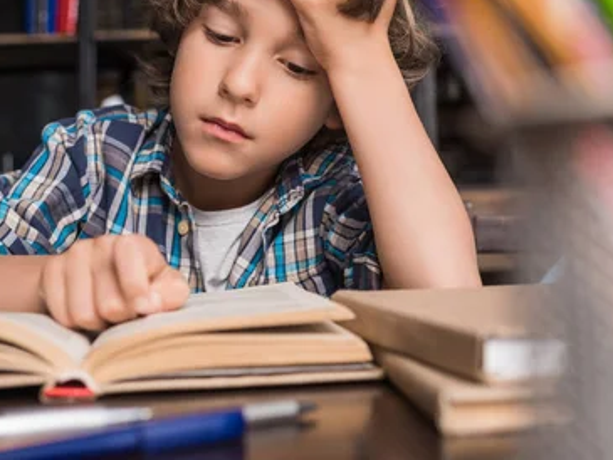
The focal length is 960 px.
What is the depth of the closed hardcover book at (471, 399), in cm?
32.4
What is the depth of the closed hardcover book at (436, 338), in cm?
35.6
